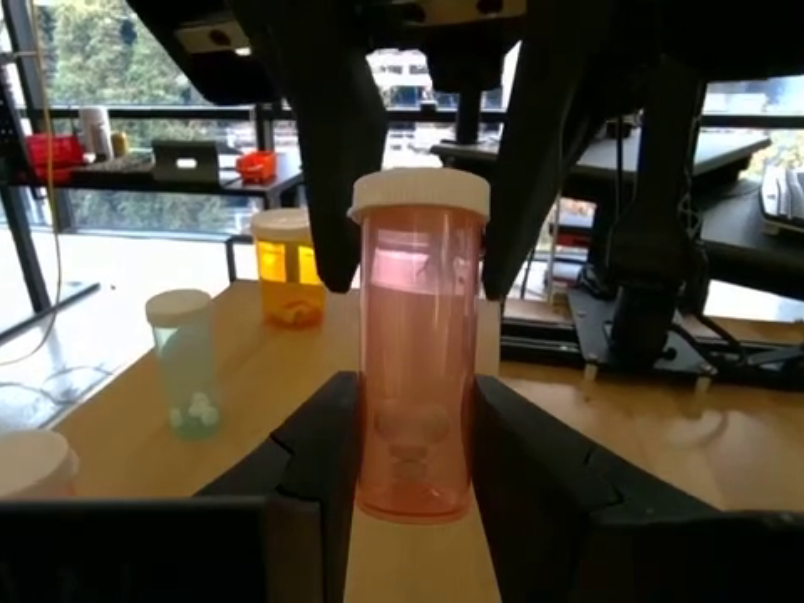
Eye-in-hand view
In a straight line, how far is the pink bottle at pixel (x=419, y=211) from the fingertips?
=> The gap is 38 mm.
